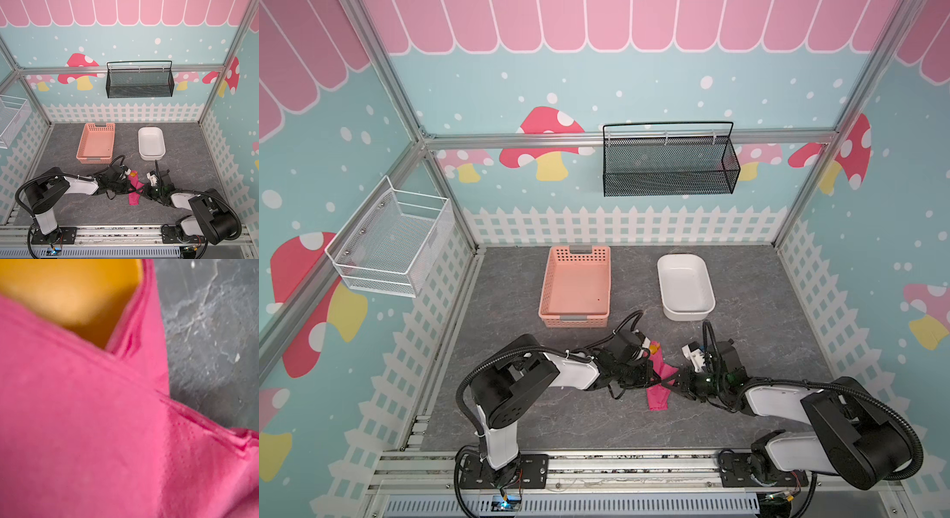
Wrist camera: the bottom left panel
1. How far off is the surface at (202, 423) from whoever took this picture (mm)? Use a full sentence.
The depth at the surface at (202, 423) is 82 mm.
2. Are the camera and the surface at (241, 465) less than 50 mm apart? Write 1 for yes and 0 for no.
0
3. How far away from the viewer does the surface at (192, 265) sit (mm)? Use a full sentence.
The camera is separated from the surface at (192, 265) by 100 mm.
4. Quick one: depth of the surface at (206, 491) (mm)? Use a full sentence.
Relative to the camera, the surface at (206, 491) sits at a depth of 82 mm.
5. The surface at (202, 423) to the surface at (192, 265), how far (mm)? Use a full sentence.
As the crow flies, the surface at (202, 423) to the surface at (192, 265) is 56 mm.
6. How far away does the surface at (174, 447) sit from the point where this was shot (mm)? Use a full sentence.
In camera coordinates, the surface at (174, 447) has a depth of 80 mm.
